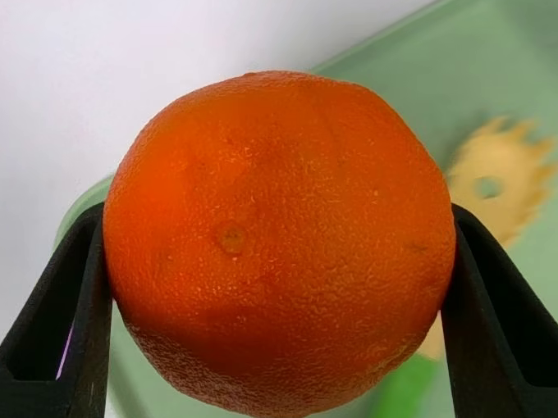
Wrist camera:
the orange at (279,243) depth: 8.2 cm.
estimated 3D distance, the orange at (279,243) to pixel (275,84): 3.3 cm.
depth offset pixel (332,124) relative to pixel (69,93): -14.6 cm.
